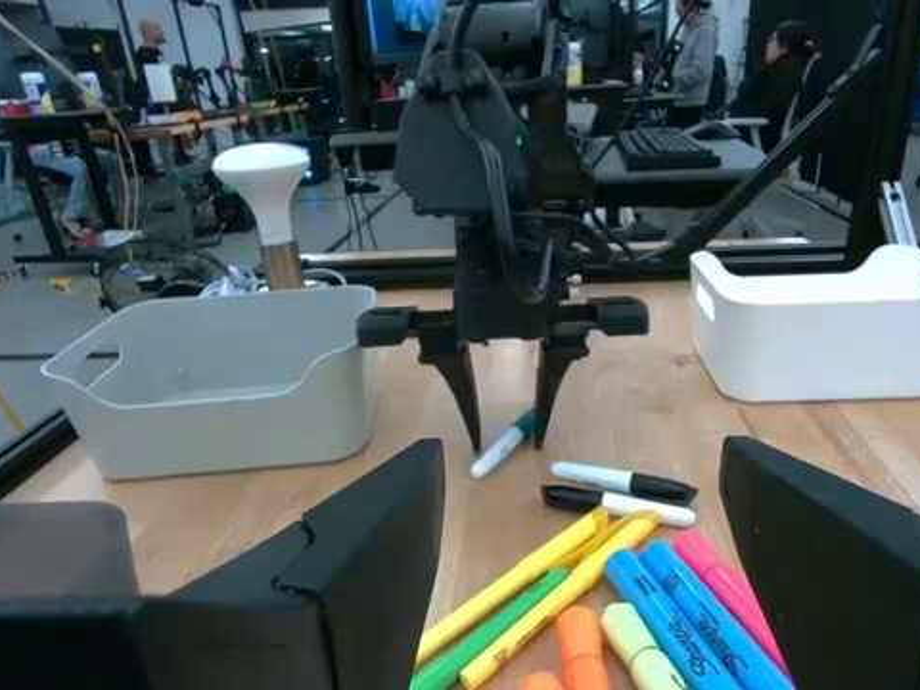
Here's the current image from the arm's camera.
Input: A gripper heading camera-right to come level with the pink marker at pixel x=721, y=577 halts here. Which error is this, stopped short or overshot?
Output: stopped short
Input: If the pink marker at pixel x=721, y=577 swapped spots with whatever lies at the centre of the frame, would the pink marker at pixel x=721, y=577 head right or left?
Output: left
